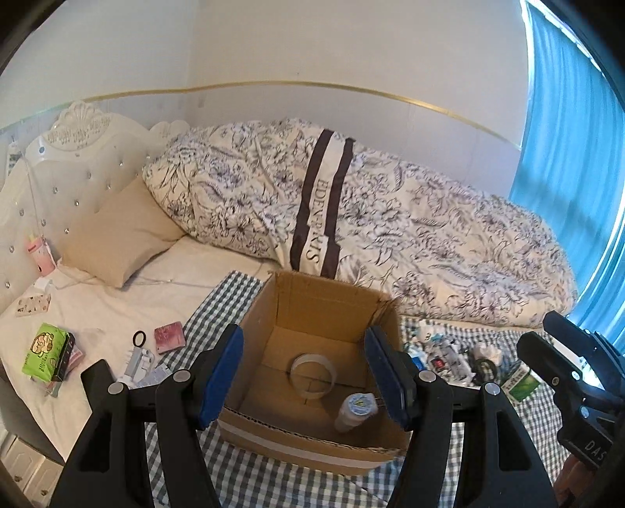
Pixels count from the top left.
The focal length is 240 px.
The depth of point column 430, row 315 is 0.521 metres.
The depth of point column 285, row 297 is 0.434 metres.
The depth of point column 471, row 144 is 0.881 metres.
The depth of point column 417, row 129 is 0.935 metres.
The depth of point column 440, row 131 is 0.904 metres.
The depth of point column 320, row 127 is 0.746 metres.
